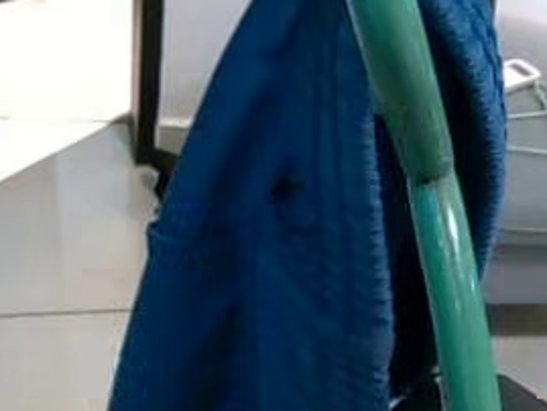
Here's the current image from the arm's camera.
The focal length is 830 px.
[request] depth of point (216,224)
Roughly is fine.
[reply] 13 centimetres.
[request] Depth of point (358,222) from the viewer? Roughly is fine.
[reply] 10 centimetres.
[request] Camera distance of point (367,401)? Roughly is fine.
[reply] 11 centimetres.
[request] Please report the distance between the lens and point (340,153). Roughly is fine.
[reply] 10 centimetres.
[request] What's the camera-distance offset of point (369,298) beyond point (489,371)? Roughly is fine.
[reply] 4 centimetres.
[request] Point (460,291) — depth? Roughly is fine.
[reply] 7 centimetres.
